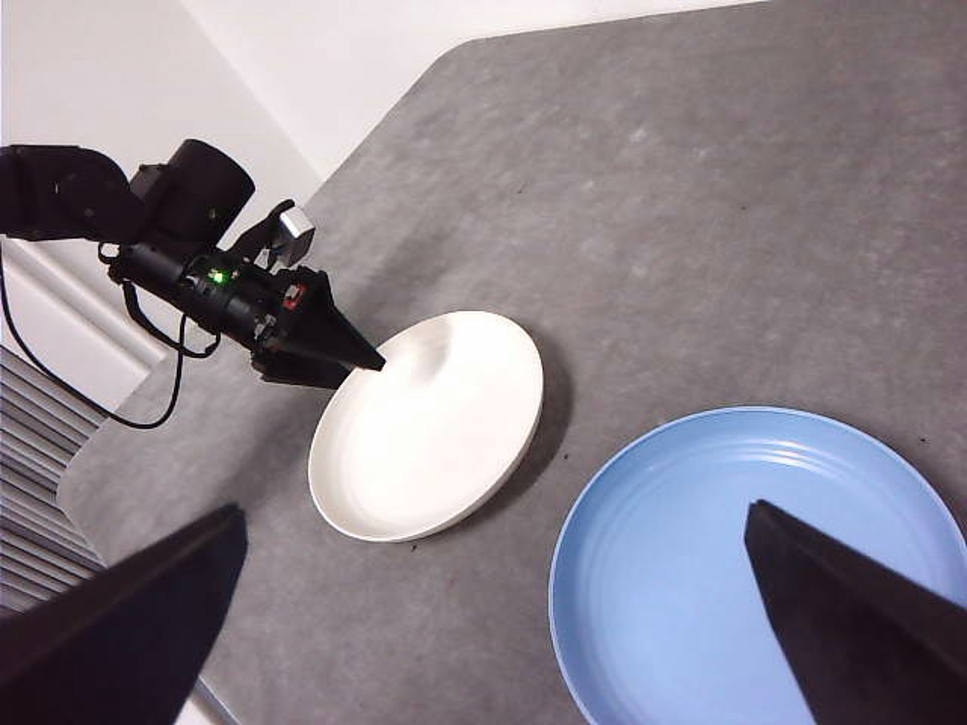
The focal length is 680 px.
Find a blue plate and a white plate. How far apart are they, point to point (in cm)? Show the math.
Blue plate: at (662, 635), depth ≈ 35.2 cm
White plate: at (417, 441), depth ≈ 51.2 cm
Offset in the image plane ≈ 16.5 cm
Depth offset = 51.2 - 35.2 = 16.0 cm
Total distance = √(offset in the image plane² + depth offset²) = √(16.5² + 16.0²) = 23.0 cm
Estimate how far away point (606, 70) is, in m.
0.73
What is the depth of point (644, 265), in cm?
52.7
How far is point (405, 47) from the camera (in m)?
1.03
